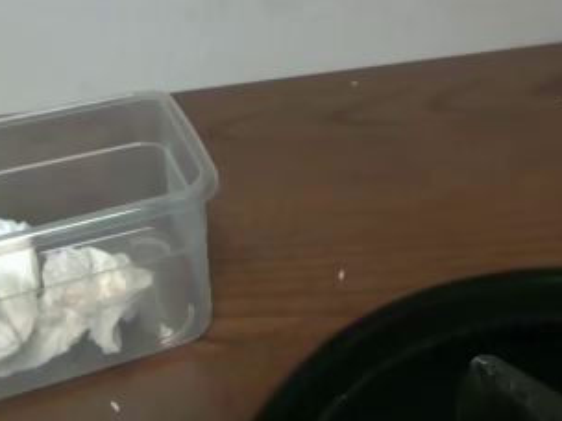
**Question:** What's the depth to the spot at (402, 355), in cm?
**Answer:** 31.1 cm

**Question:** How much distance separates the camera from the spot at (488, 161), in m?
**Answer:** 0.465 m

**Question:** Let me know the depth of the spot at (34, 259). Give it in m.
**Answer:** 0.260 m

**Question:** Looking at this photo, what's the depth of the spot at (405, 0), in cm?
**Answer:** 58.5 cm

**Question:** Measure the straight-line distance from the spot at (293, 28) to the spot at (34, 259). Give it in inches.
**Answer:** 15.4 in

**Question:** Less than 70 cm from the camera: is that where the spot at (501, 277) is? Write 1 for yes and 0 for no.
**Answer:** 1

